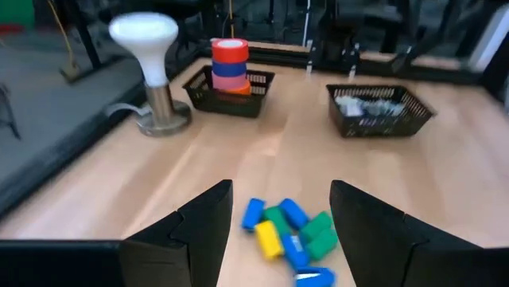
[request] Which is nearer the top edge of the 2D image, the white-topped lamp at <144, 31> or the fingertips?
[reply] The white-topped lamp at <144, 31>.
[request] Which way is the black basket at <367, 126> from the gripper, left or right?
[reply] right
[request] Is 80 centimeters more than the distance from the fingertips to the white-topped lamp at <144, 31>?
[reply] Yes.
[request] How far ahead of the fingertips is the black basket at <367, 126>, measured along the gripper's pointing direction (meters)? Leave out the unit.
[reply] 0.311
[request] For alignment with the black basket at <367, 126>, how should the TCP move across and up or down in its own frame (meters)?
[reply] 0.169 to the right / 0.058 down
